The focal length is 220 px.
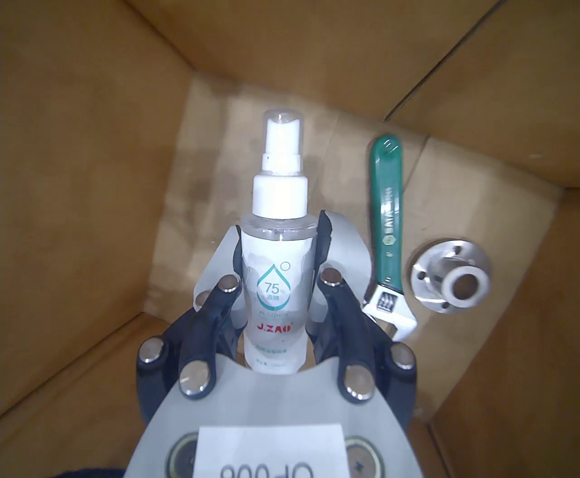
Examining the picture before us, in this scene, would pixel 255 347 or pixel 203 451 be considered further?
pixel 255 347

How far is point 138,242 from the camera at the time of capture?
16.8 centimetres

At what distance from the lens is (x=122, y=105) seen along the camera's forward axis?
4.61 inches

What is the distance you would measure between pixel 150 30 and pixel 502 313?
0.31 metres

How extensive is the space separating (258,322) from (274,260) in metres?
0.04

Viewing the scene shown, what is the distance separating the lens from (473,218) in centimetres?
14.6

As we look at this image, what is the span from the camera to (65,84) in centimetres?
8.7

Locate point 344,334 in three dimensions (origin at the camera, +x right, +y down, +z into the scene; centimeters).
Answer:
(2.0, 3.3, 6.9)

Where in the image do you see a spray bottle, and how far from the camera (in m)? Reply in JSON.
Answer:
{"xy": [276, 289], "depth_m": 0.103}

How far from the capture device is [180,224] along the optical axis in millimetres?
183

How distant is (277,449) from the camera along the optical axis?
0.04m

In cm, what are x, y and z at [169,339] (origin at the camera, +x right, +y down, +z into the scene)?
(-3.9, 3.7, 7.3)

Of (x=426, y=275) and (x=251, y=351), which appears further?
(x=426, y=275)

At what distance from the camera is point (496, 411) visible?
12.8 centimetres

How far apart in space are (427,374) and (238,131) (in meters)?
0.25

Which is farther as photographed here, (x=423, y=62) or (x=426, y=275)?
(x=426, y=275)

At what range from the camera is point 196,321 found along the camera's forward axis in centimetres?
7.3

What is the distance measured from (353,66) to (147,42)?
0.12 meters
